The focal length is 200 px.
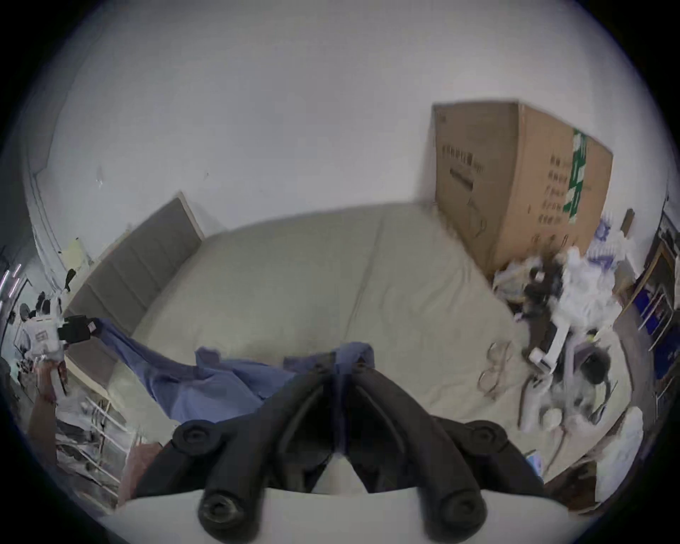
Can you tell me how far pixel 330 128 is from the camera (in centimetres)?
77.9

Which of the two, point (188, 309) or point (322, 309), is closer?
point (322, 309)

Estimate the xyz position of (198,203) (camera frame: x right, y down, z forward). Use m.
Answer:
(-0.930, -0.449, 1.057)

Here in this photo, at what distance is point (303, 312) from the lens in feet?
1.804

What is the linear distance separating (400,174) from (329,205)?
0.408 meters

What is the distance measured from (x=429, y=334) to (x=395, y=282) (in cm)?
19.4

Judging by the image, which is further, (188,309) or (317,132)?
(317,132)

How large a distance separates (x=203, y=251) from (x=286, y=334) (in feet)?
2.983

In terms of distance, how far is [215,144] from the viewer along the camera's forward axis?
0.813 metres

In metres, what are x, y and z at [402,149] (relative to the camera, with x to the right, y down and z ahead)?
(0.297, -0.587, 0.819)

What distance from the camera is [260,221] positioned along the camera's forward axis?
1131 millimetres

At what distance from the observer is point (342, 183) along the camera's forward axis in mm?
962

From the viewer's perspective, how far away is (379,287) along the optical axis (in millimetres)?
572

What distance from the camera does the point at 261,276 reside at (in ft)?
2.342

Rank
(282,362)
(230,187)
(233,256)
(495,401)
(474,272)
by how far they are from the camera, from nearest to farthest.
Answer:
(495,401)
(282,362)
(474,272)
(233,256)
(230,187)

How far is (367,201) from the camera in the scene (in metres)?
1.012

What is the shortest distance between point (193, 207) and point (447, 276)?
4.857 ft

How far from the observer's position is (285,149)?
0.853m

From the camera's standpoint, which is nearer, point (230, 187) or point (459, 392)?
point (459, 392)

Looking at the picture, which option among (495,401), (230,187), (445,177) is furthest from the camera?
(230,187)

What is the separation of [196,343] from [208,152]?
99.9 centimetres

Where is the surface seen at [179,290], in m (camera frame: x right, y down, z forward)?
(-0.782, 0.089, 0.775)

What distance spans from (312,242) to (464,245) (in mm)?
598
